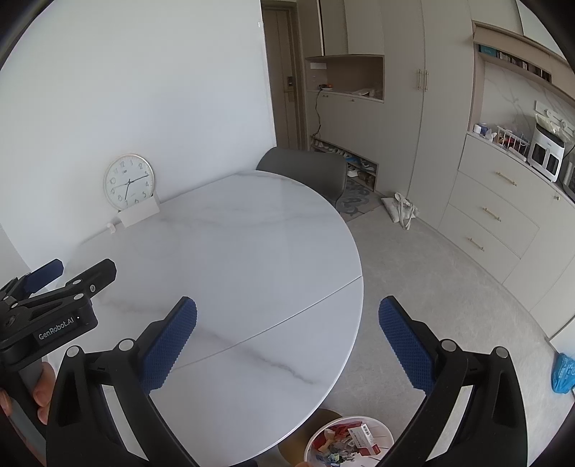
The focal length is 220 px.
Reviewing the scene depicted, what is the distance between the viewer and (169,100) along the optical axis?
2.273ft

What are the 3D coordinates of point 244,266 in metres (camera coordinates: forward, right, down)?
(0.604, -0.119, 0.084)

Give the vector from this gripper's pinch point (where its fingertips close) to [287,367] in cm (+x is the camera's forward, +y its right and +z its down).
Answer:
(26.1, -0.1, 22.8)

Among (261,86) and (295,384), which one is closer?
(295,384)

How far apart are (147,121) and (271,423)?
1064 mm

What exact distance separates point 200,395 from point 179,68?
108.3 centimetres

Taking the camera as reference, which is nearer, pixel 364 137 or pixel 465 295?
pixel 465 295

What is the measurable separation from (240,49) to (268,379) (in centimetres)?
117.7

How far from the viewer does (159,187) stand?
2.901ft

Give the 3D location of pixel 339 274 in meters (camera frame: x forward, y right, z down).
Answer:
(0.555, 0.135, 0.100)

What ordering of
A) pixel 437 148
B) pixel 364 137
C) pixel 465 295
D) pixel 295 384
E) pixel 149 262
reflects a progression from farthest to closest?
pixel 364 137 > pixel 437 148 > pixel 465 295 > pixel 149 262 > pixel 295 384

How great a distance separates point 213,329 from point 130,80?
37.26 inches

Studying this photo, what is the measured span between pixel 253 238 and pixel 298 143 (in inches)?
105.59

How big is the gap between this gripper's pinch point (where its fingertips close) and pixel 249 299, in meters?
0.42

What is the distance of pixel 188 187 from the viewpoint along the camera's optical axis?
3.181ft

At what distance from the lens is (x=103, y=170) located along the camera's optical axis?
677 mm

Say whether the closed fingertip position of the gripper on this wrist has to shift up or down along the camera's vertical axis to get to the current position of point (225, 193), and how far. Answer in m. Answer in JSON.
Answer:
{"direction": "up", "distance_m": 0.221}

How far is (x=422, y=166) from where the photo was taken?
5.032 ft

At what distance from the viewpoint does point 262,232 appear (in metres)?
0.70

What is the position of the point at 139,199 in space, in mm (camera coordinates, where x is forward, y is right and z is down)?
(813, -653, -161)

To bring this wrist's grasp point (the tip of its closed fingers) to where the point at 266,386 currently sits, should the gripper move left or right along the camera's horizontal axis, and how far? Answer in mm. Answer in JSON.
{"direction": "left", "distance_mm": 43}

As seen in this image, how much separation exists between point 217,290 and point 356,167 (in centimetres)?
222.0

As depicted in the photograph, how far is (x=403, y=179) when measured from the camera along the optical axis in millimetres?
1769

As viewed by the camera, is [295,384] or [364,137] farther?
[364,137]

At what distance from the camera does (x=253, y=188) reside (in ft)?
3.02

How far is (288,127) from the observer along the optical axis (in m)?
2.80

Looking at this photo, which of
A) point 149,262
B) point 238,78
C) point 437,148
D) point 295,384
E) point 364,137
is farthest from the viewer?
point 364,137
